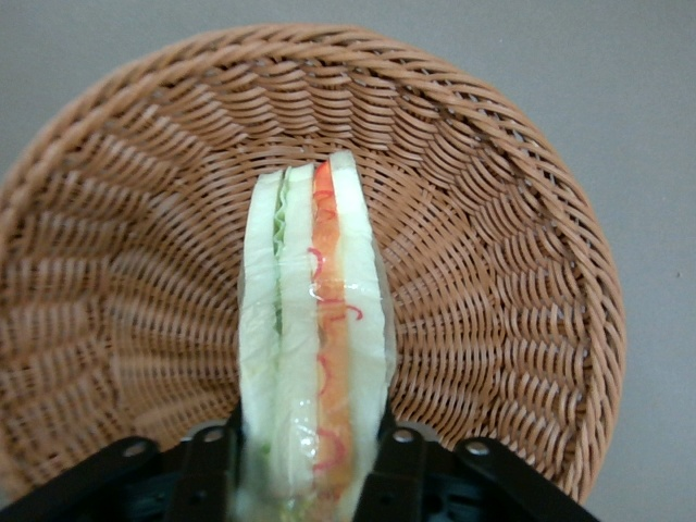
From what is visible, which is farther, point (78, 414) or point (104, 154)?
point (78, 414)

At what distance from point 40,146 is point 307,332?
0.139m

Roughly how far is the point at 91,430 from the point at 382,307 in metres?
0.182

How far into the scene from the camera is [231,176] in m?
0.222

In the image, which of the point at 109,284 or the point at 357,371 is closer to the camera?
the point at 357,371

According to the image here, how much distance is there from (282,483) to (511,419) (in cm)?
14.6

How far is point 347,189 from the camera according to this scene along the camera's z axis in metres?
0.161

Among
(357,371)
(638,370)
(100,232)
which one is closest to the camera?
(357,371)

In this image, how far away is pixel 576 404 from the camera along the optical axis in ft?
0.636

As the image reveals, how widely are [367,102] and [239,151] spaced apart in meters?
0.072

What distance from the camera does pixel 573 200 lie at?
0.581ft

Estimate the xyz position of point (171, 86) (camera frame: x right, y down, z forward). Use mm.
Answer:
(-76, -76, 177)

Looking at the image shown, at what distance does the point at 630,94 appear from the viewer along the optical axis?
22.9 centimetres

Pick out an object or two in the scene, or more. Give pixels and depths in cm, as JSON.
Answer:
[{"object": "sandwich", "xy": [312, 349], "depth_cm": 13.5}]

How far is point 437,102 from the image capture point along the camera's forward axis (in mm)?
176

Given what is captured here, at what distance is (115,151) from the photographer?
0.188m

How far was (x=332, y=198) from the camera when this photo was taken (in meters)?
0.159

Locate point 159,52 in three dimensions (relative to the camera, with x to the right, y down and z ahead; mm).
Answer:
(-77, -86, 169)
